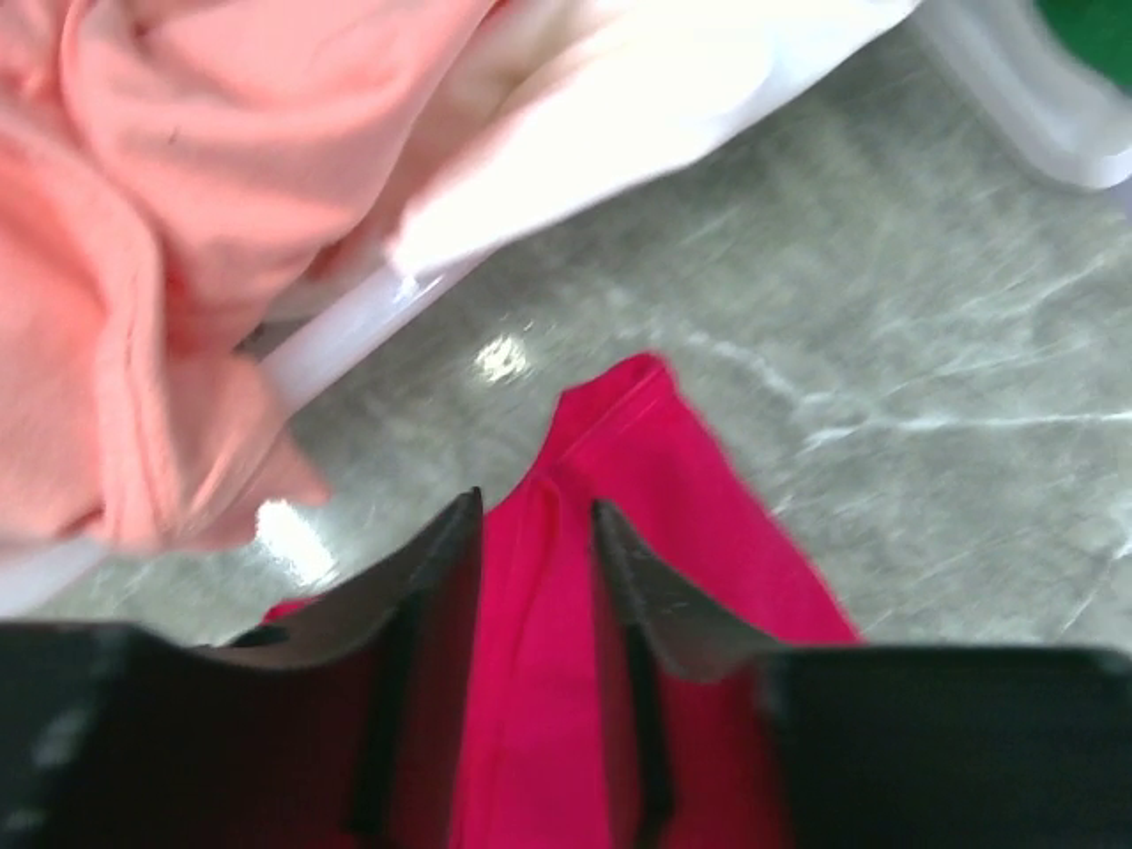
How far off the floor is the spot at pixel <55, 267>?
14.1 cm

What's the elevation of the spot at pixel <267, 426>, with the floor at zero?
12.5 cm

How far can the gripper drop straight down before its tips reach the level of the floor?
12.0 cm

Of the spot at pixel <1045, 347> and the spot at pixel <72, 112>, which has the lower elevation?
the spot at pixel <1045, 347>

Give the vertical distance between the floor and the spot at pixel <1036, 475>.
0.0 cm

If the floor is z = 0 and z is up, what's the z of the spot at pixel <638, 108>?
11.8 cm

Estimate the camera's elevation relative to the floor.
26.8 cm

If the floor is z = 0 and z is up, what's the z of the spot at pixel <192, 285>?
12.9 cm

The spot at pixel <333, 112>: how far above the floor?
13.9 cm

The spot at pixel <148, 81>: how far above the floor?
14.1 cm

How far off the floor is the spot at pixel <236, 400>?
12.7 cm

